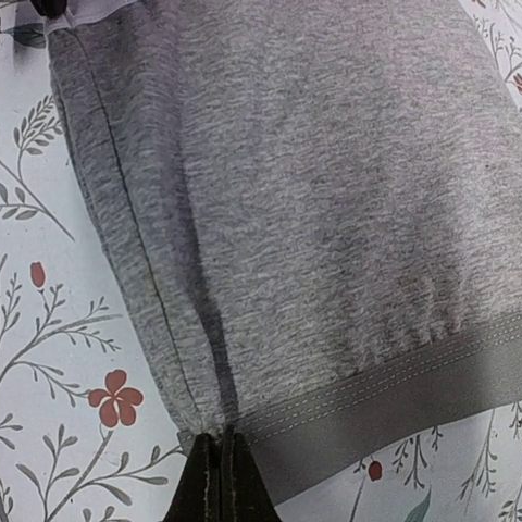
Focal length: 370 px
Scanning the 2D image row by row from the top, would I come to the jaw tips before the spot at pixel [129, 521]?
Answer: Yes.
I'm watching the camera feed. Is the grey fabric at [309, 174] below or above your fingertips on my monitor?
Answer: The grey fabric at [309, 174] appears above the fingertips in the picture.
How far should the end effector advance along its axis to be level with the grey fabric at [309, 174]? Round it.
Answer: Along where the gripper points, the separation between its tips and the grey fabric at [309, 174] is 5 centimetres.
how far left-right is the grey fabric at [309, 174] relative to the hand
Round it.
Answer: To line the gripper up with the grey fabric at [309, 174], it needs to move 3 centimetres right.
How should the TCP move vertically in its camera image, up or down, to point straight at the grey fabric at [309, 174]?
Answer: In image space, the end effector points at the grey fabric at [309, 174] after moving up.
